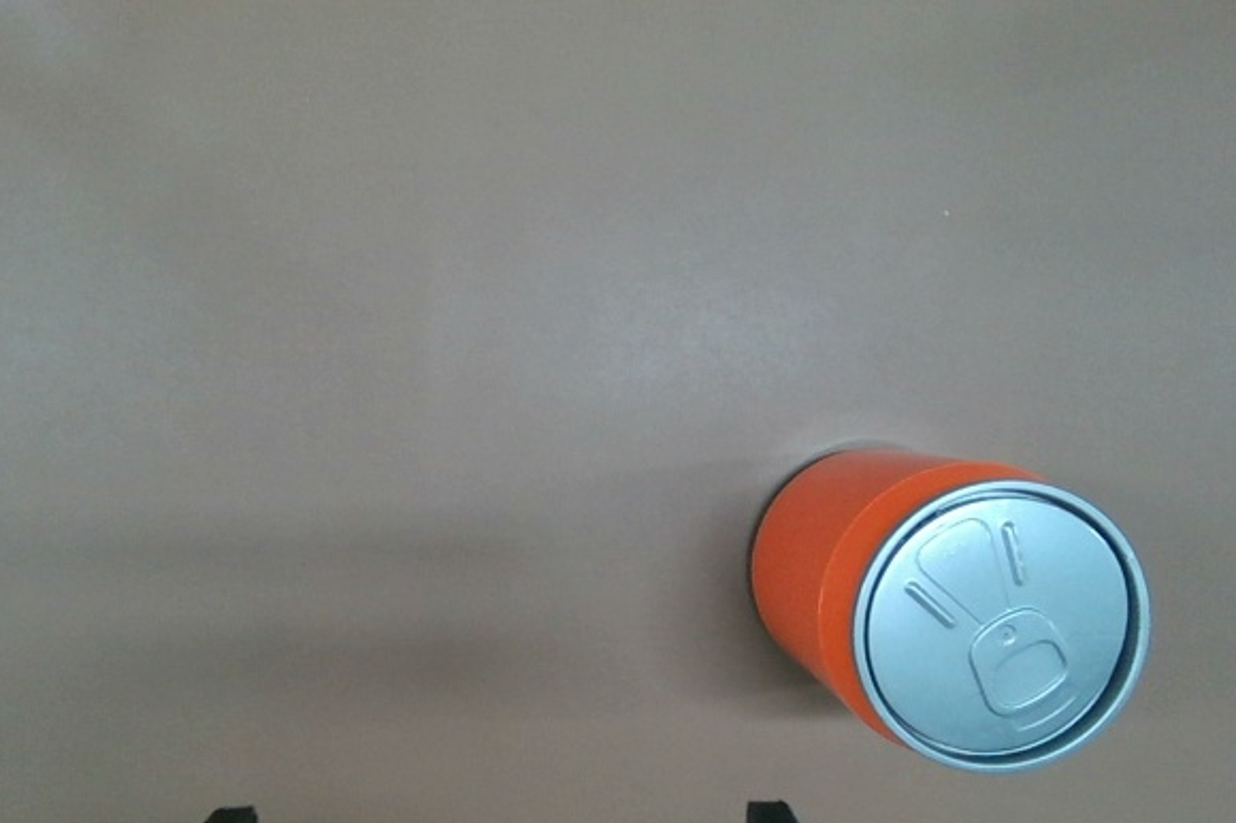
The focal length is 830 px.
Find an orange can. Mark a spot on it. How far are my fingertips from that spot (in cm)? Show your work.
Where the fingertips would meet: pixel (505, 815), depth ~ 16.4 cm
Orange can: pixel (960, 595), depth ~ 44.4 cm
Ahead = object depth - fingertip depth = 44.4 - 16.4 = 28.0 cm
Right of the fingertips ~ 22.8 cm
Down from the fingertips ~ -1.6 cm
Distance = sqrt(ahead**2 + right**2 + down**2) = sqrt(28.0**2 + 22.8**2 + (-1.6)**2) = 36.1 cm
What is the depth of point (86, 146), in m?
0.602
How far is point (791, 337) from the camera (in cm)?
62.7
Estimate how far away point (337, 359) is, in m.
0.626
